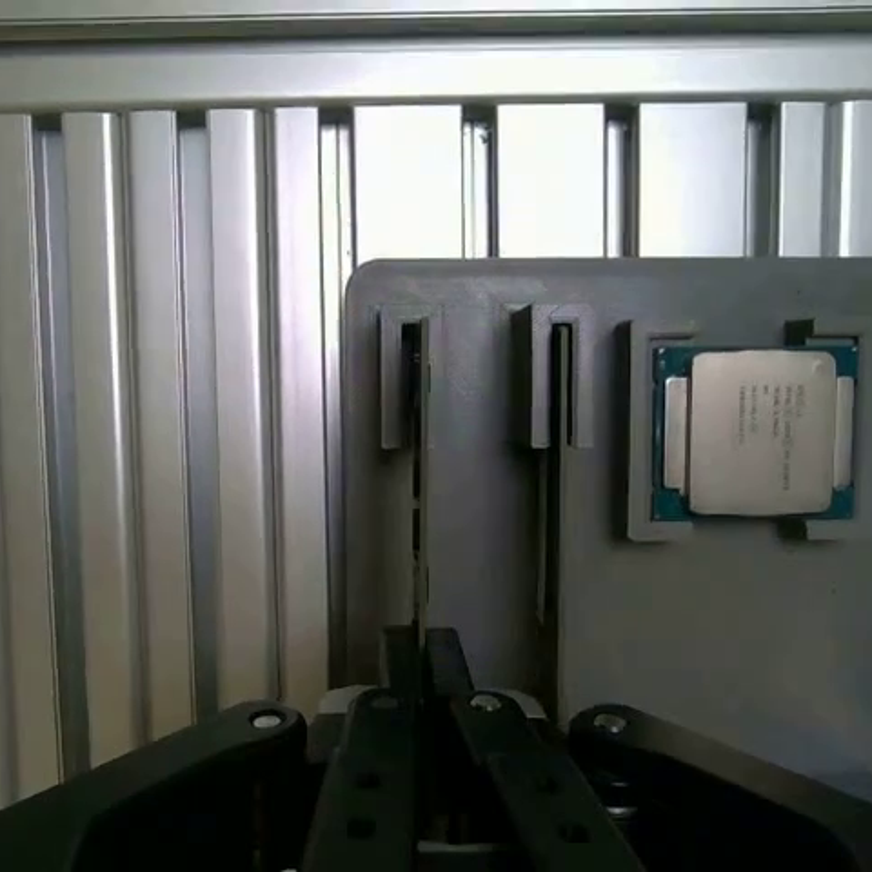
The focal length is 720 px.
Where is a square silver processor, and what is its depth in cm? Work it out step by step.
Position in the image: (763, 449)
Edge pixels: (763, 351), (763, 515)
Size in pixels = 515 − 351 = 164 px
Real size ≈ 4.2 cm
Depth = focal length × real size ÷ size in pixels = 720 × 4.2 ÷ 164 = 18.4 cm
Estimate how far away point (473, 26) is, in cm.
19.7
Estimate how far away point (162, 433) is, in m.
0.20
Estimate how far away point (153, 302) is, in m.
0.20
